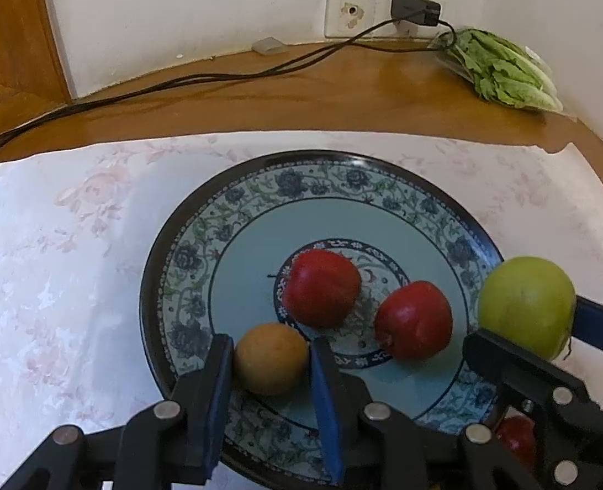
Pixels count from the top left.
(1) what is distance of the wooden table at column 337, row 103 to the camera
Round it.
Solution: 30cm
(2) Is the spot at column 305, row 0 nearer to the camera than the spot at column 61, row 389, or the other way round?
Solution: the spot at column 61, row 389
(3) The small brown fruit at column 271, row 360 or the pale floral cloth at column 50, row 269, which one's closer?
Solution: the small brown fruit
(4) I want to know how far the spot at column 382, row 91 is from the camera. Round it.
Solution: 32cm
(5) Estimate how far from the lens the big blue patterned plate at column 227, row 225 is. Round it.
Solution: 17cm
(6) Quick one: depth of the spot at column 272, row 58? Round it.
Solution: 35cm
